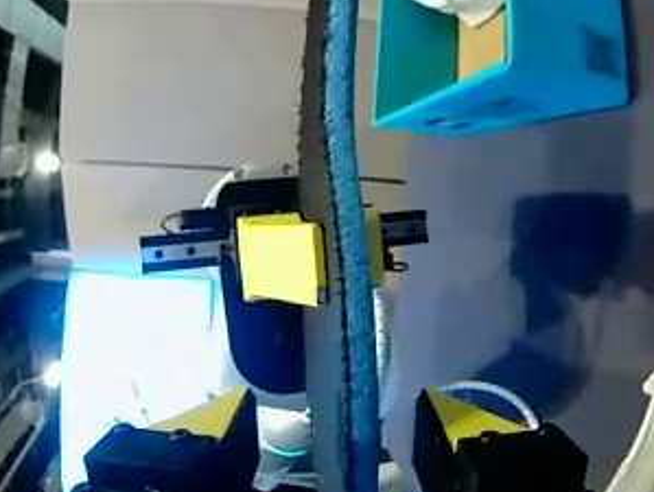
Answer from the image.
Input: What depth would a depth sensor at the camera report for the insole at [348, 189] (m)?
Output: 0.09
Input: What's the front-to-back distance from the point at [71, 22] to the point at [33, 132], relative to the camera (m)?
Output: 3.49
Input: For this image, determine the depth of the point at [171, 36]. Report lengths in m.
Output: 1.58
